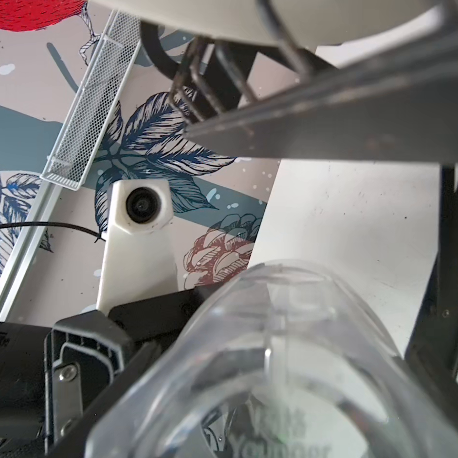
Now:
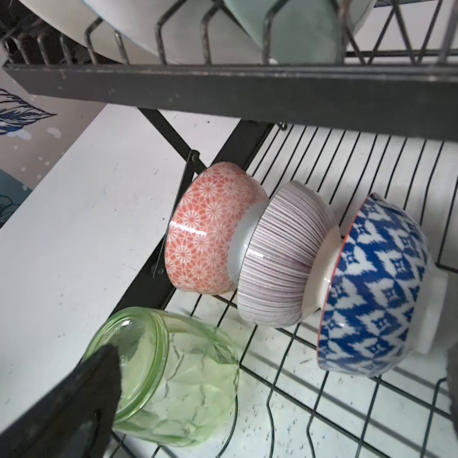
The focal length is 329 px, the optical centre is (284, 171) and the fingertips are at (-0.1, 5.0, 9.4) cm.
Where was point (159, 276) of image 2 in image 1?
[443, 318]
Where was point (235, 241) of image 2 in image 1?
out of view
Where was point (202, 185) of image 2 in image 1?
out of view
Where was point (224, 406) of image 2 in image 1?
out of view
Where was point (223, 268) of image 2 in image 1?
out of view
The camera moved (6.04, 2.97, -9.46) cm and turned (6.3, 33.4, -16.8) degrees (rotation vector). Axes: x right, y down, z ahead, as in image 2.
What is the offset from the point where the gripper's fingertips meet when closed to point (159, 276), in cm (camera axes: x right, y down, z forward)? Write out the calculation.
In image 1: (443, 318)
Lens distortion: small
With the camera's turn undone = (443, 318) rotated by (-6.3, -33.4, 16.8) degrees = (192, 365)
Disparity in y = 365 - 276 = 89 px
Pixels from centre = 365 - 171 = 194 px
Depth = (focal length · move down - pixels from centre · move ahead) / disparity = (329 · 2.97 - 194 · (-9.46)) / 89 = (977.13 - (-1835.24)) / 89 = 2812.37 / 89 = 31.6 cm
Right of the camera ≈ -12.1 cm
Down from the camera ≈ 9.5 cm
From the fingertips = (right, down, depth) - fingertips = (-12.1, 9.5, 31.6) - (-0.1, 5.0, 9.4) = (-12.0, 4.5, 22.2) cm
Would closing now pinch that exact spot? no
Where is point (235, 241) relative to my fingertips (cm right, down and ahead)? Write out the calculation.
In image 1: out of view, so can't triangulate
Depth ≈ 26.0 cm
Right of the camera ≈ -3.9 cm
Down from the camera ≈ 5.1 cm
From the fingertips = (right, down, depth) - fingertips = (-3.9, 5.1, 26.0) - (-0.1, 5.0, 9.4) = (-3.8, 0.1, 16.6) cm
Would closing now pinch that exact spot? no
